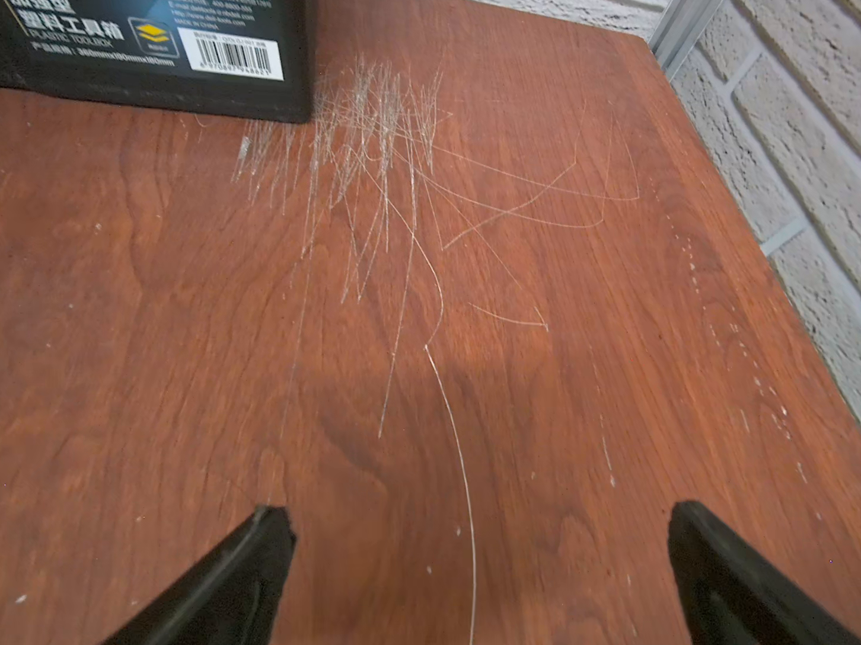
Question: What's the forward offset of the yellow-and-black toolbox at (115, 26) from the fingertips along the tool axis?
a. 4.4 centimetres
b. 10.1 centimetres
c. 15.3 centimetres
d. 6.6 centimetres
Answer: c

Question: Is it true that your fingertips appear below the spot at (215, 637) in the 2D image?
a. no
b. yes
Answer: a

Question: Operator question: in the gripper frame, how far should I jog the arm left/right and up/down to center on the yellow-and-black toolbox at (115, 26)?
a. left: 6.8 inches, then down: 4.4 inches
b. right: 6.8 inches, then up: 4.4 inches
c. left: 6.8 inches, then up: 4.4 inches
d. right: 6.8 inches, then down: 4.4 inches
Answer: c

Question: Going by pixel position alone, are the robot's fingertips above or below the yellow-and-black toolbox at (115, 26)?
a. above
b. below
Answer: b

